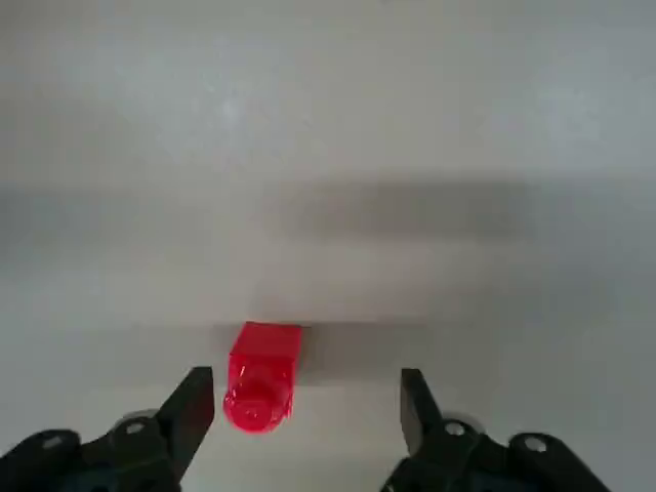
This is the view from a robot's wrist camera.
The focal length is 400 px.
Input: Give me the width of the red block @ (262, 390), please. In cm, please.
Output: 3.0 centimeters
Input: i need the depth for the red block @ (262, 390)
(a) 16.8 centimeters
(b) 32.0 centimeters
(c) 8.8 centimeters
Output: a
